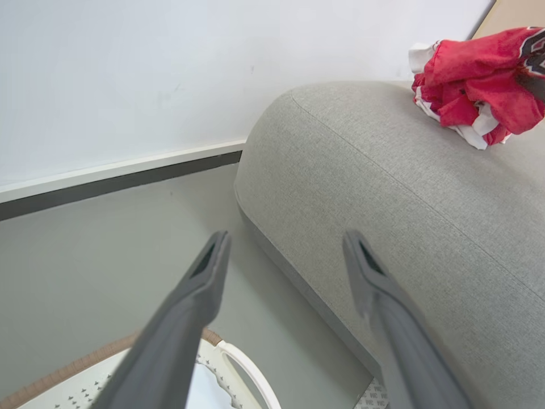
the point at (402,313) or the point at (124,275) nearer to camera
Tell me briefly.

The nearer one is the point at (402,313).

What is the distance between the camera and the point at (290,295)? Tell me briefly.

555 mm.

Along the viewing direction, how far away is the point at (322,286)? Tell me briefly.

That's 428 mm.

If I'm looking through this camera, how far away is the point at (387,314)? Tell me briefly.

That's 69 mm.

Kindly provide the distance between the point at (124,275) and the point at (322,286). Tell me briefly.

approx 346 mm

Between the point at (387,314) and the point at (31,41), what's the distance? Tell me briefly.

Around 527 mm.

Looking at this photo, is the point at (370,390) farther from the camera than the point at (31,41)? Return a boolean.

true

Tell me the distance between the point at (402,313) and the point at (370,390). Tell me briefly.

It's about 523 mm.

